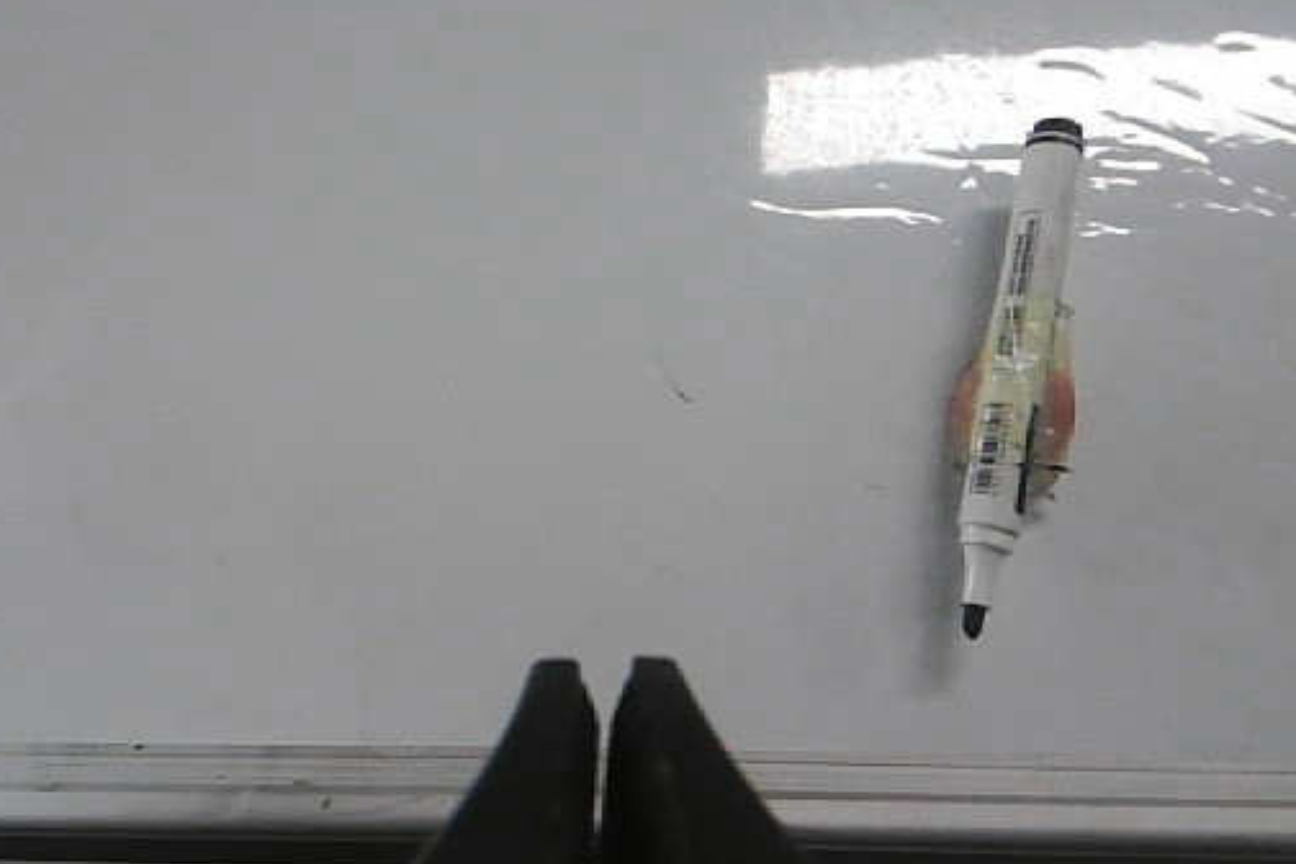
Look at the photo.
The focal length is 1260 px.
Query: Find the true width of the white marker at (1022, 338). [millimeters] Answer in a sentence.
Result: To fit around the white marker at (1022, 338), the fingers should spread 15 millimeters.
Query: I'd like the distance from the camera to the white marker at (1022, 338). [millimeters] Answer in a sentence.
Result: The white marker at (1022, 338) lies at roughly 316 millimeters from the camera.
Query: The white marker at (1022, 338) — real length? [millimeters] Answer in a sentence.
Result: Taking its longest dimension, the white marker at (1022, 338) measures about 141 millimeters.
